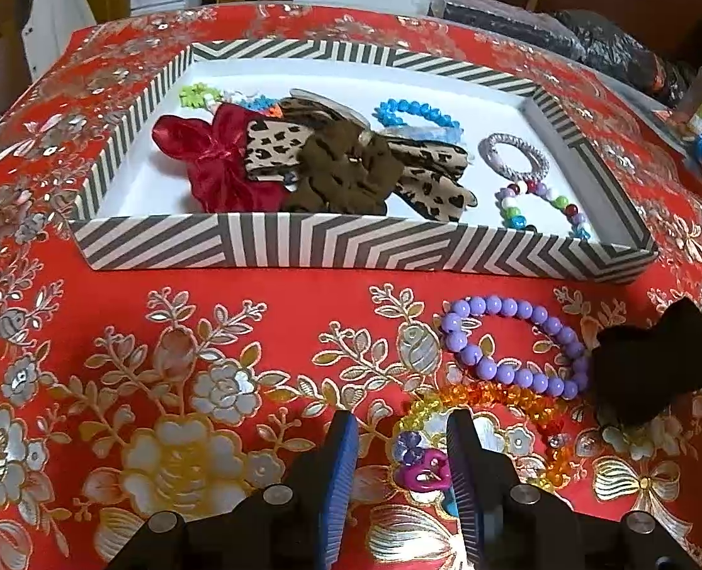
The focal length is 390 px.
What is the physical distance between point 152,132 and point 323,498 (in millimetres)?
212

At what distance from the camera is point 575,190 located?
26.6 cm

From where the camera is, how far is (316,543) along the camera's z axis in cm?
6.6

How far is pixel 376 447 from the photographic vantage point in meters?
0.142

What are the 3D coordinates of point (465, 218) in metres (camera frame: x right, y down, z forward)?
(0.068, -0.041, 0.224)

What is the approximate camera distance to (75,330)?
0.154 meters

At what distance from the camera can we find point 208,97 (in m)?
0.271

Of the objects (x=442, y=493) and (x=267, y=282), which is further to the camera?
(x=267, y=282)

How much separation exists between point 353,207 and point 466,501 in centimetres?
14.3

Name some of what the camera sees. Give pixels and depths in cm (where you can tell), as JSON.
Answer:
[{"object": "table", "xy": [151, 340], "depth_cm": 15.7}, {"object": "rainbow bracelet", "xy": [485, 402]}]

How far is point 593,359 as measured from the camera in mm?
162

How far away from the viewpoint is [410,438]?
0.474 ft

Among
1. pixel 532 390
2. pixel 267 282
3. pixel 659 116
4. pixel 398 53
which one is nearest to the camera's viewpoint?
pixel 532 390

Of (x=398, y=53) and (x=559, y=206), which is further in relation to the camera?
(x=398, y=53)

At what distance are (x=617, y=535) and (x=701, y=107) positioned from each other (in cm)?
73.0

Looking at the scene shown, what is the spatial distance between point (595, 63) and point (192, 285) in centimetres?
96.9

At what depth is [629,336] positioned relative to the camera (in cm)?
16.0

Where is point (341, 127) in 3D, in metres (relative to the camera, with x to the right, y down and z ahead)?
(-0.007, -0.088, 0.205)
